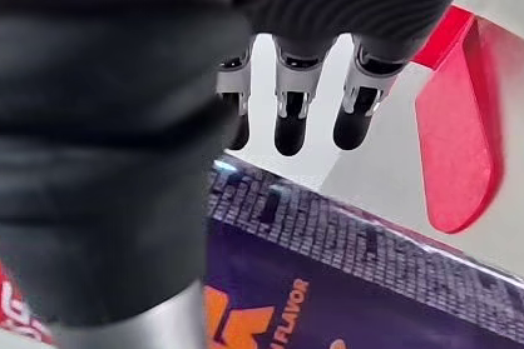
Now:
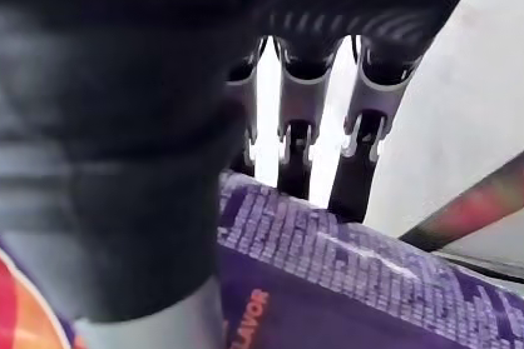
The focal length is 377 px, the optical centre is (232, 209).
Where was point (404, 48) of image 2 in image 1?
on the gripper
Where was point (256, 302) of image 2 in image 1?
moved
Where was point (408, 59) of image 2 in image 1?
on the gripper
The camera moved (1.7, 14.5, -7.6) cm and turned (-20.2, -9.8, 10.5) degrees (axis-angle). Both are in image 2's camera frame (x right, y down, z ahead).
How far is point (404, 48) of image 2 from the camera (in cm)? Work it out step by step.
Match in image 1: it moves with the camera, so can't triangulate
Depth ≈ 8.8 cm
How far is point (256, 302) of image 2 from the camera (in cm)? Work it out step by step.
Match in image 1: it moved, so can't triangulate
Depth ≈ 9.5 cm
